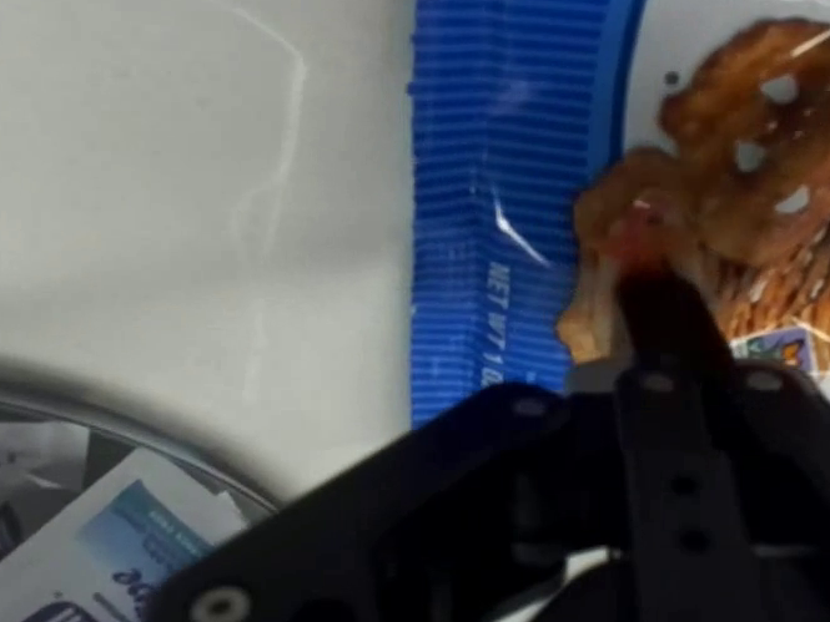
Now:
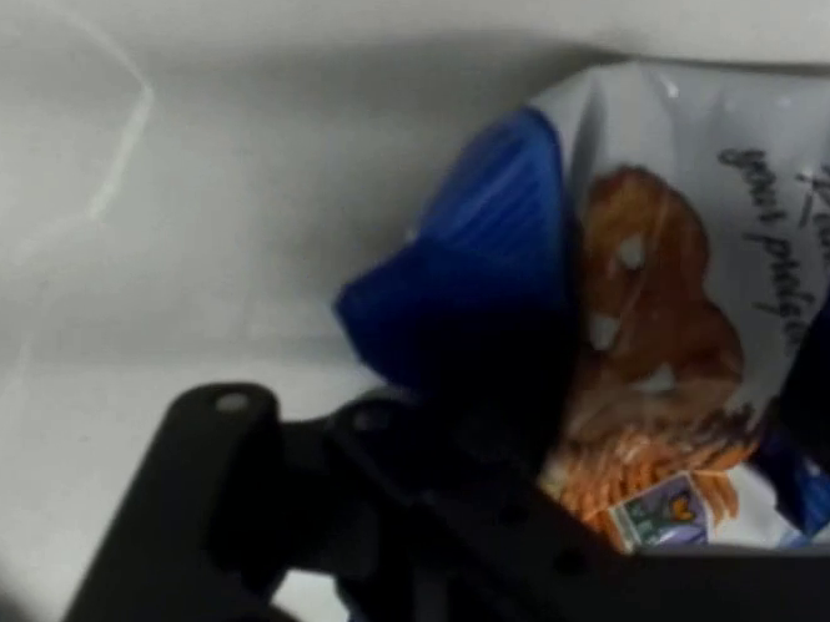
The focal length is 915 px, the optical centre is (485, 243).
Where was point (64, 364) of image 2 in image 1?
[334, 317]
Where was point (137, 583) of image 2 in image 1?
on the gripper
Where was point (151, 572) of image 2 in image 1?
on the gripper
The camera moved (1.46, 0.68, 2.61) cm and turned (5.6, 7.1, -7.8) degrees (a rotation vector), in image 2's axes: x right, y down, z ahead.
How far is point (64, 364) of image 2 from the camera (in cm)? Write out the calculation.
Same point in image 1: (334, 317)
Lens distortion: small
Corrected for the turn = (334, 317) rotated by (-5.6, -7.1, 7.8) degrees = (197, 381)
Parallax in x = 197 − 64 = 133 px
Pixels from centre = 197 − 485 = -288 px
Depth = (focal length × move right − pixels from centre × move ahead) / parallax = (915 × 1.46 − (-288) × 2.61) / 133 = (1335.9 − (-751.68)) / 133 = 2087.58 / 133 = 15.7 cm
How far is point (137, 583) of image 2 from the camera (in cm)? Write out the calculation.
Same point in image 1: it moves with the camera, so can't triangulate
Depth by eye ≈ 8.8 cm
